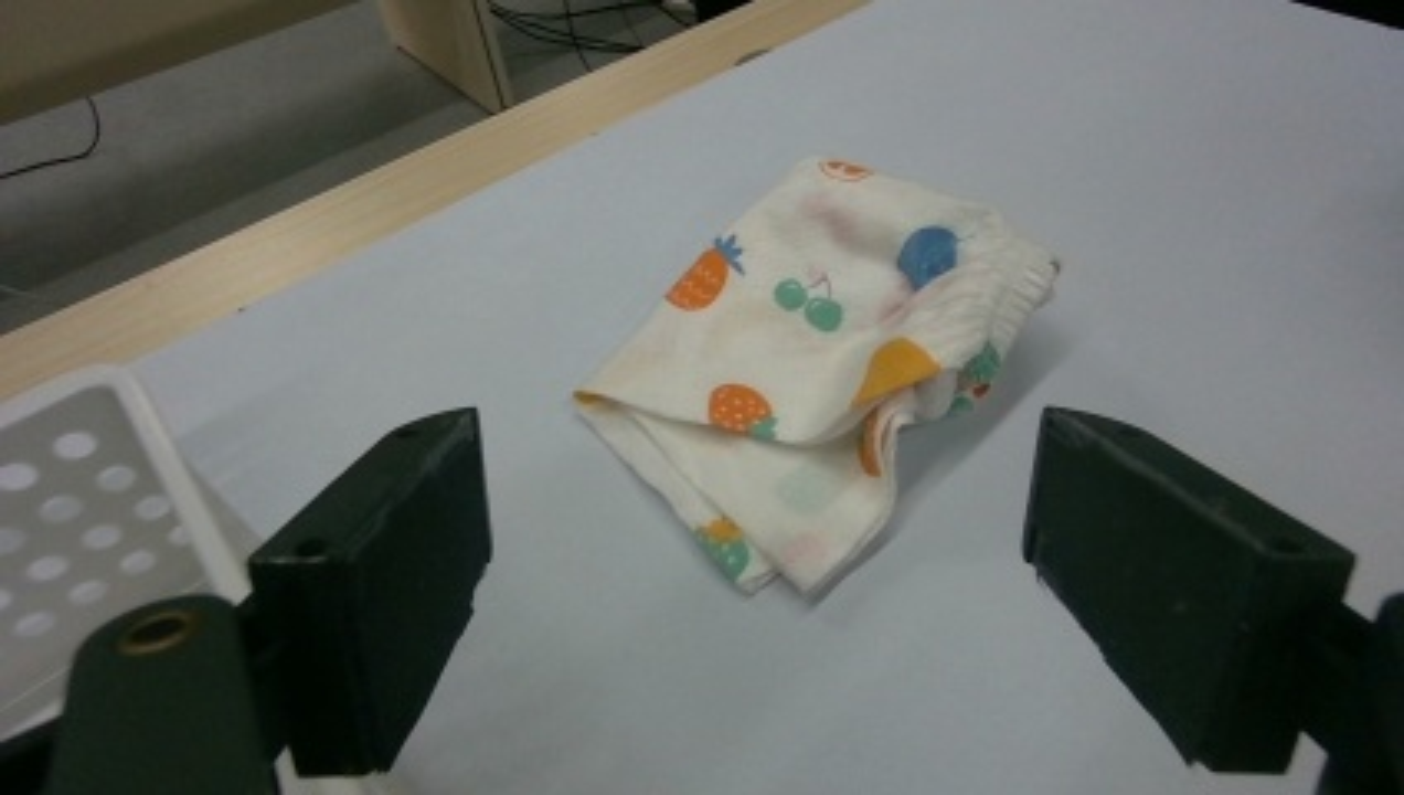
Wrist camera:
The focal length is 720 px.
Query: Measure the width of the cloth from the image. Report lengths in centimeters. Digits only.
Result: 16.2
